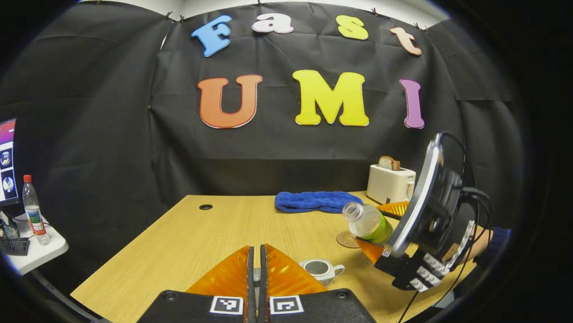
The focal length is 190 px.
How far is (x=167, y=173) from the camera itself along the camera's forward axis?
2.474 feet

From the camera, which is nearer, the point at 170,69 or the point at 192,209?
the point at 192,209

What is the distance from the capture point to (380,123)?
0.755 meters

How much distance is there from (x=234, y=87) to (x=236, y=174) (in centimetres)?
45.5

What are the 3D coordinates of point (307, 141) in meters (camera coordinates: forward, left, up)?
(0.763, -0.092, 0.096)

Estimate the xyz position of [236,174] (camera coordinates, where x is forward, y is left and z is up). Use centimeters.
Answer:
(76.5, 21.3, -6.4)

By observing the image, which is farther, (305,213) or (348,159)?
(348,159)

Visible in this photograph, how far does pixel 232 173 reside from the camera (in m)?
0.764

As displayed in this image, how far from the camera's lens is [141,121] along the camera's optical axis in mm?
646

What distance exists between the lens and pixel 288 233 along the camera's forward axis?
1.526 feet

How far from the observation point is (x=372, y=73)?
742 mm

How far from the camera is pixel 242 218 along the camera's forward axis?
0.548 metres

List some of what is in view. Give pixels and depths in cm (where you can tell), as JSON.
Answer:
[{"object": "red-capped bottle", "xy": [32, 209]}, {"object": "white teapot", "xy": [320, 269], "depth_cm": 24.2}, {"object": "white toaster", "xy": [391, 183], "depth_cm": 60.0}, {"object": "blue cloth", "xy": [316, 201], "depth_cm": 63.1}, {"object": "small white side table", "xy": [35, 249]}, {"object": "round coaster", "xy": [347, 240], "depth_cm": 41.9}]

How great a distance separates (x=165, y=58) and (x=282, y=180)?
0.978m

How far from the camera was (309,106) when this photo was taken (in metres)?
0.760

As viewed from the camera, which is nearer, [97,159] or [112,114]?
[97,159]

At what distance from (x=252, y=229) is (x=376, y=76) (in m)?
0.927

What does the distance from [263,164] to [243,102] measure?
32.3 centimetres
